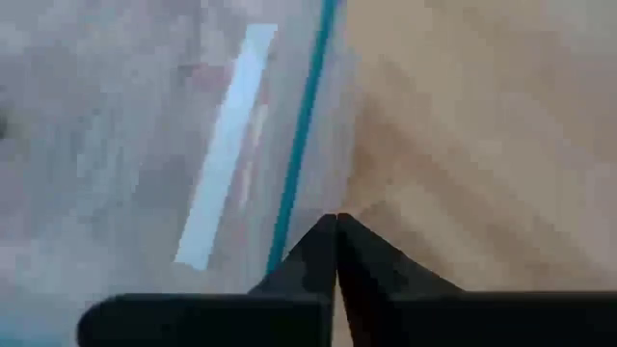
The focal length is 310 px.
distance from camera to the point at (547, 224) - 5.7 in
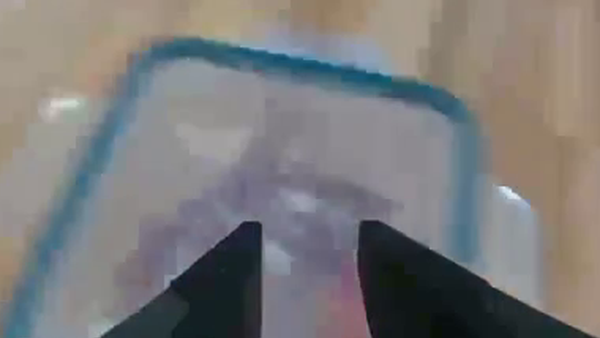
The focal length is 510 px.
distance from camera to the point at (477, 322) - 2.6 in
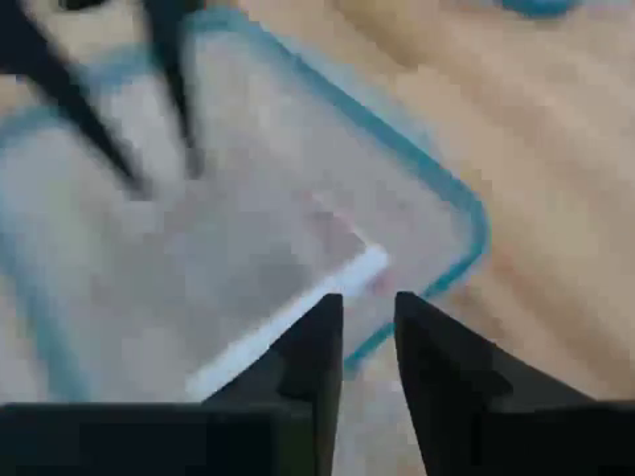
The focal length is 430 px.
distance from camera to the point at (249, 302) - 10.4 in
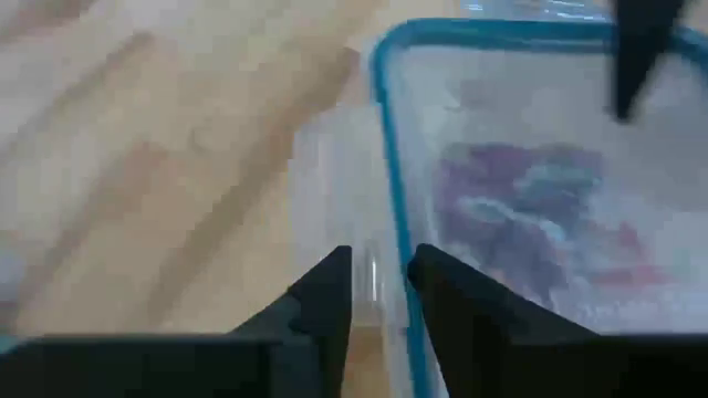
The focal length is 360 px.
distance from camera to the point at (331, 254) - 3.8 in
